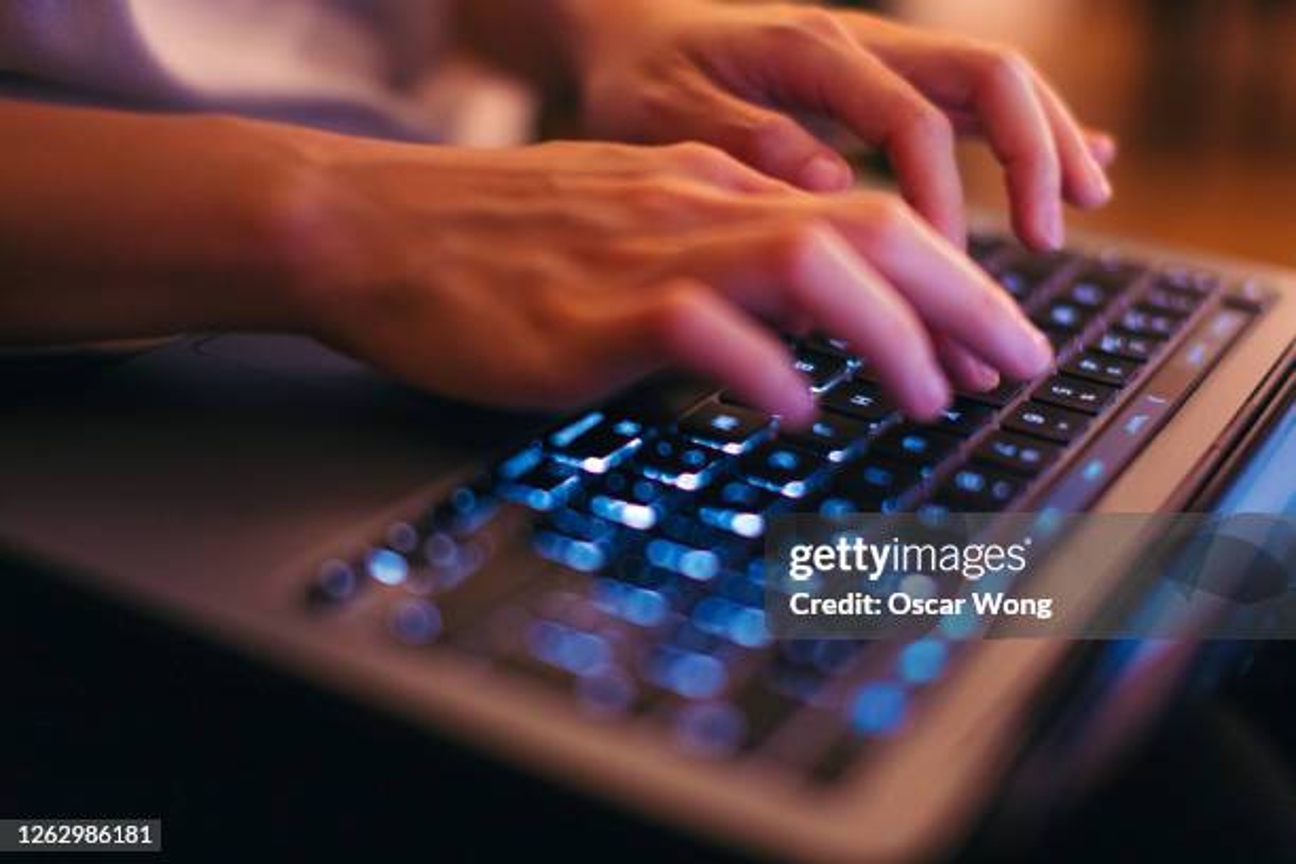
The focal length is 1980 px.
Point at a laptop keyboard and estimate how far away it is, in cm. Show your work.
Location: (704, 498)
Edges: (316, 613), (1256, 301)
Apparent span = √((1256 - 316)² + (613 - 301)²) = 990 px
Physical span ≈ 18.4 cm
Depth = focal length · physical span / apparent span = 1980 · 18.4 / 990 = 36.8 cm
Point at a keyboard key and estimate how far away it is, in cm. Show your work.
Location: (725, 426)
Edges: (680, 422), (767, 430)
Apparent span = √((767 - 680)² + (430 - 422)²) = 87 px
Physical span ≈ 1.8 cm
Depth = focal length · physical span / apparent span = 1980 · 1.8 / 87 = 41.0 cm
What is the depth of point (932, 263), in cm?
38.6
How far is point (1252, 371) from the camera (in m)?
0.449
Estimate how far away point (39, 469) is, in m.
0.380
